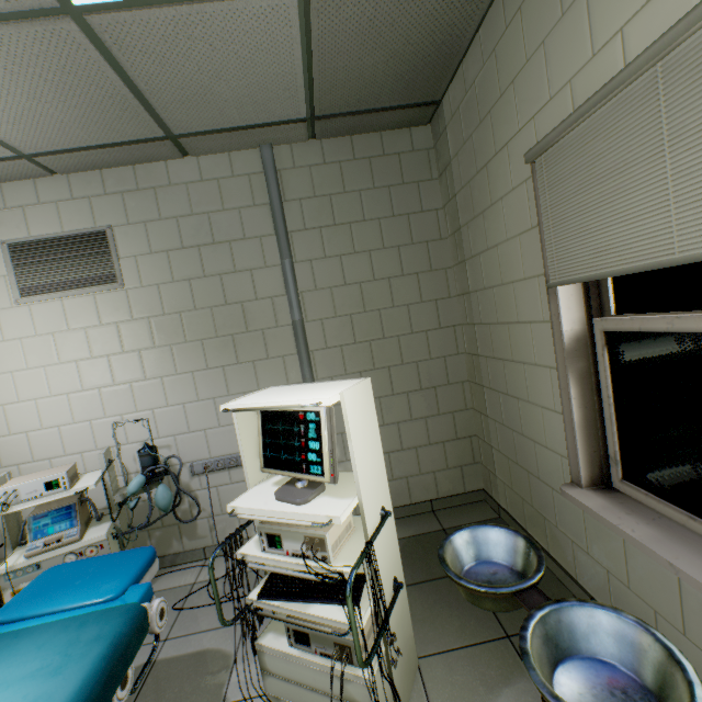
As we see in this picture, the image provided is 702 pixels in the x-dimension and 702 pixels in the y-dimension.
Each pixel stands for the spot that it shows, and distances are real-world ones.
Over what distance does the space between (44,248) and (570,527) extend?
13.6 feet

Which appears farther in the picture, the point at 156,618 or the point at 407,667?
the point at 407,667

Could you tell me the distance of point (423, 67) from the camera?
2229mm

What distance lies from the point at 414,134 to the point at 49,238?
304 centimetres

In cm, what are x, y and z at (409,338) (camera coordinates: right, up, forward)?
(51, 11, 304)

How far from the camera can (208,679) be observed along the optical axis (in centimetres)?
191

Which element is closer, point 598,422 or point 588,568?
point 598,422

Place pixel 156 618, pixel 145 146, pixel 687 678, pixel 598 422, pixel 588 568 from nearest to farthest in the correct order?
1. pixel 687 678
2. pixel 156 618
3. pixel 598 422
4. pixel 588 568
5. pixel 145 146

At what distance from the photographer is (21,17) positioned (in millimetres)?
1508

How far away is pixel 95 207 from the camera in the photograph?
9.10 ft

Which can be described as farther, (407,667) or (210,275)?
(210,275)

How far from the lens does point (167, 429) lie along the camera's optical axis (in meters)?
2.93

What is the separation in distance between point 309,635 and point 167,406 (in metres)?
2.12

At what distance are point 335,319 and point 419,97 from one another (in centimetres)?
175

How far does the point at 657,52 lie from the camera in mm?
1029

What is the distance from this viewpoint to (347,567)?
1.31m

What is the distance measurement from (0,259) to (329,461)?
3.20 m

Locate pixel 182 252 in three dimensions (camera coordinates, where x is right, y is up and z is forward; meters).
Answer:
(-1.37, 0.80, 2.85)

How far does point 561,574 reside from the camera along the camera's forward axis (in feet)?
6.99

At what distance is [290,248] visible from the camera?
113 inches

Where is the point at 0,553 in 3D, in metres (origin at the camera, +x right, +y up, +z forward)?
(-2.88, -1.66, 2.88)

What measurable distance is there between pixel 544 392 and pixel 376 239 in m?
1.76

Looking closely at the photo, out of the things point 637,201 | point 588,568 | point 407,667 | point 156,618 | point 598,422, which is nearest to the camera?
point 637,201
